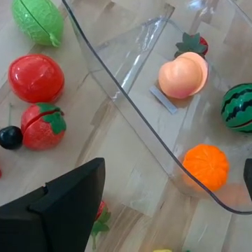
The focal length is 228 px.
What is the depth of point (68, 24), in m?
0.297
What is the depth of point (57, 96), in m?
0.249
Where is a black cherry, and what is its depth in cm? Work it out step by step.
Position in the image: (9, 136)
Edge pixels: (7, 127), (13, 149)
Span in pixels = √((13 - 7)² + (149 - 127)²) = 23 px
Physical span ≈ 2.3 cm
Depth = focal length × physical span / span in pixels = 228 × 2.3 / 23 = 22.8 cm
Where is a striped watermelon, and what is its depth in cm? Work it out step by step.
Position in the image: (248, 107)
Edge pixels: (248, 83), (248, 132)
Span in pixels = 132 - 83 = 49 px
Physical span ≈ 5.5 cm
Depth = focal length × physical span / span in pixels = 228 × 5.5 / 49 = 25.6 cm
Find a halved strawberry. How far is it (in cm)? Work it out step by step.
Position in the image: (43, 126)
Edge pixels: (43, 103), (43, 150)
Span in pixels = 150 - 103 = 47 px
Physical span ≈ 4.7 cm
Depth = focal length × physical span / span in pixels = 228 × 4.7 / 47 = 22.8 cm
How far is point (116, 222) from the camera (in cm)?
24.1
